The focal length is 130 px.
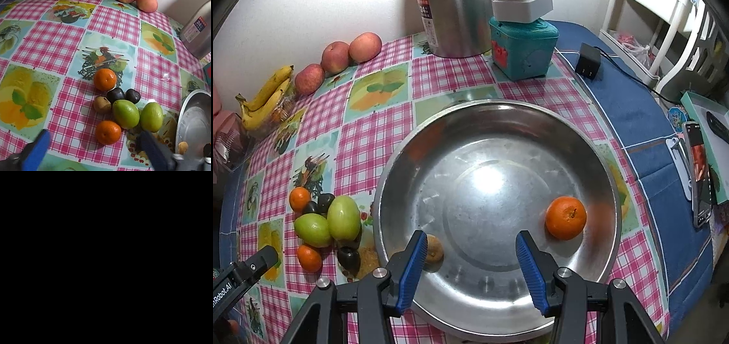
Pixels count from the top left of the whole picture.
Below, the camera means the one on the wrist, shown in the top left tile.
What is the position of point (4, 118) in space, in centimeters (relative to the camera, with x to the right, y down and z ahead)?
(-16.2, 5.1, 15.1)

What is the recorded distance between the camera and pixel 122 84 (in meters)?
0.224

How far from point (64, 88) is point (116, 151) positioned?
0.130 meters

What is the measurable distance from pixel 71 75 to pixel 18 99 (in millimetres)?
100

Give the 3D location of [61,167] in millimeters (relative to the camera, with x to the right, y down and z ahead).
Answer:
(-61, 118, 147)

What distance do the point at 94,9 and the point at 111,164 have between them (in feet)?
1.143

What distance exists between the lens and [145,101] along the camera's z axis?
22.2cm

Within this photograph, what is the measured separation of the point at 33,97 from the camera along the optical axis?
0.179 metres

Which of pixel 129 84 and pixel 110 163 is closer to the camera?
pixel 110 163

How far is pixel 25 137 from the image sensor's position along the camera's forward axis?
0.150 metres

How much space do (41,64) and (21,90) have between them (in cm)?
5.9

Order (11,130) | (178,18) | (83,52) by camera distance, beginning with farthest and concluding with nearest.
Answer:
(178,18) → (83,52) → (11,130)

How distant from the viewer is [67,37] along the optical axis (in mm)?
238

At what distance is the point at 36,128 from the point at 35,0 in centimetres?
36.4

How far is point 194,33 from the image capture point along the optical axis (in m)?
0.288

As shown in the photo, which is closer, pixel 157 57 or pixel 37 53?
pixel 37 53

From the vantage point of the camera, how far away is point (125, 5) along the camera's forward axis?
13.57 inches

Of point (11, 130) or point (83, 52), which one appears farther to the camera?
point (83, 52)

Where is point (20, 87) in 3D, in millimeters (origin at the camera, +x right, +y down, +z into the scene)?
(-143, 1, 178)

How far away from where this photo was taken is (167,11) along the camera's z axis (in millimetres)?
376

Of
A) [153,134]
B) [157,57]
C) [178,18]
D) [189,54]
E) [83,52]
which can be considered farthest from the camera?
[178,18]

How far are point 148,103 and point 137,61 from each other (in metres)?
0.098

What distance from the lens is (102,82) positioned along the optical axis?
0.188 meters
